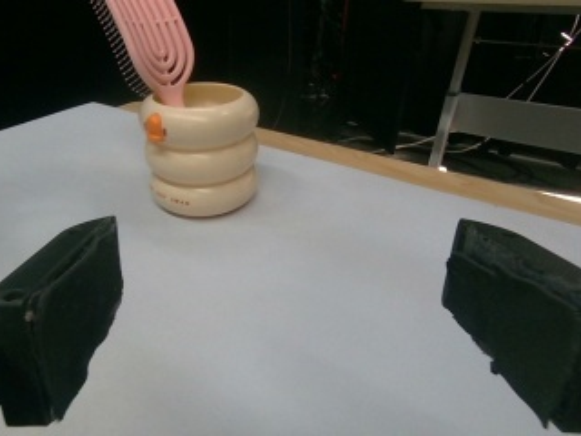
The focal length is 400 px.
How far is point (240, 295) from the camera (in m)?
0.273
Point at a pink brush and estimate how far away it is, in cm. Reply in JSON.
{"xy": [147, 28], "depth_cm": 32.2}
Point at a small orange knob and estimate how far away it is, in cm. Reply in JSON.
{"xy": [153, 122], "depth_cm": 30.7}
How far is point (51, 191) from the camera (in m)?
0.400
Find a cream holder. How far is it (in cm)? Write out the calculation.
Location: (202, 146)
Edge pixels: (146, 148), (256, 148)
Size in pixels = 256 - 146 = 110 px
Real size ~ 9.4 cm
Depth = focal length * real size / size in pixels = 400 * 9.4 / 110 = 34.2 cm
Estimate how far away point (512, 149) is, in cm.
187.0
